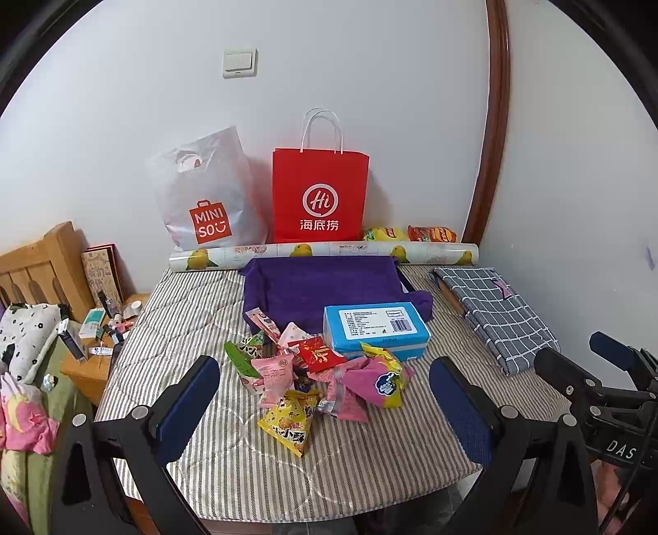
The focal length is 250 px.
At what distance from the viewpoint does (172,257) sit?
53.2cm

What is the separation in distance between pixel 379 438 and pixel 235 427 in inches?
7.34

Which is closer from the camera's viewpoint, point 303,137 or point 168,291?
point 168,291

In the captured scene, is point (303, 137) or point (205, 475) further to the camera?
point (303, 137)

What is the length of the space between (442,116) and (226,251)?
735 millimetres

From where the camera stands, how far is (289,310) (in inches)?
18.66

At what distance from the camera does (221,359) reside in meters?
0.37

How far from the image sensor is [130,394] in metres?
0.28

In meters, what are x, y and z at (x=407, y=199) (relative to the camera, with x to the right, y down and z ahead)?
(0.263, -0.273, 0.743)

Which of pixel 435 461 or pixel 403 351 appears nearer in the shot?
pixel 435 461

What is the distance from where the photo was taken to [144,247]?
0.67m

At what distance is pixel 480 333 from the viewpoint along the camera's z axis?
0.44 m

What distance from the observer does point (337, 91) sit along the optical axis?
1.710ft

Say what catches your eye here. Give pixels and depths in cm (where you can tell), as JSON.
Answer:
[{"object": "patterned roll", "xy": [325, 252], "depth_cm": 60.0}, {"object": "red paper bag", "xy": [320, 198], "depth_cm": 58.1}, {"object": "purple cloth basket", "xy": [325, 288], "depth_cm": 54.8}, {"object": "blue tissue box", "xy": [376, 327], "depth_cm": 37.4}, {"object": "cluttered wooden nightstand", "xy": [103, 350]}, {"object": "white Miniso bag", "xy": [206, 198], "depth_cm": 49.7}]

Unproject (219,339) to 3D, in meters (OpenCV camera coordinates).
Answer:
(-0.181, 0.093, 0.403)

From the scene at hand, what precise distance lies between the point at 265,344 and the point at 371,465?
23.7 cm

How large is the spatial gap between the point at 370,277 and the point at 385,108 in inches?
18.86

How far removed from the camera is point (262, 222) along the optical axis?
61.7cm
